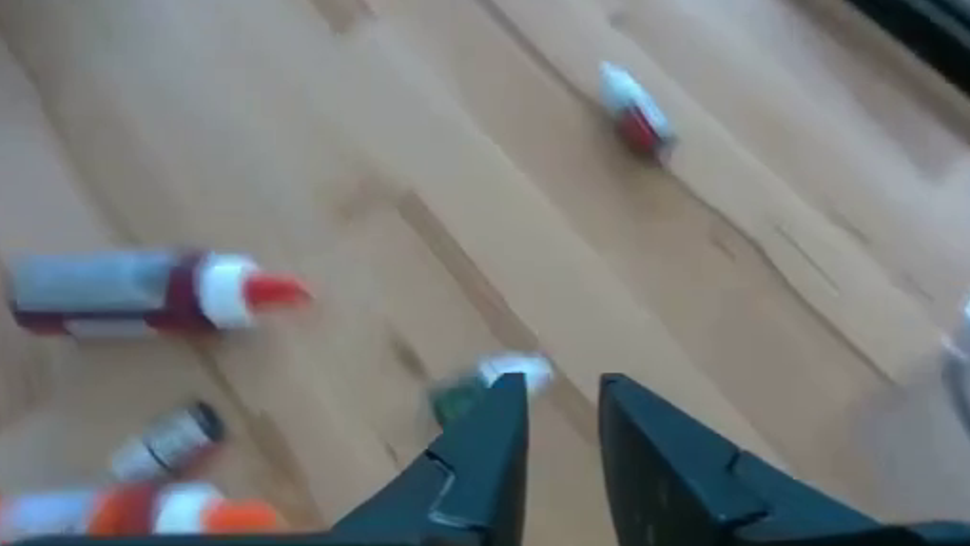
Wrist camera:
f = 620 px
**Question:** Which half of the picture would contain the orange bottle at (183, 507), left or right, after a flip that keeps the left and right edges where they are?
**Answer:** Left

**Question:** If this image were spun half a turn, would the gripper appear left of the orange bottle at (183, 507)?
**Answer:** Yes

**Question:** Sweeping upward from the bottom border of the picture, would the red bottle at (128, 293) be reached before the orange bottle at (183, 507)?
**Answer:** No

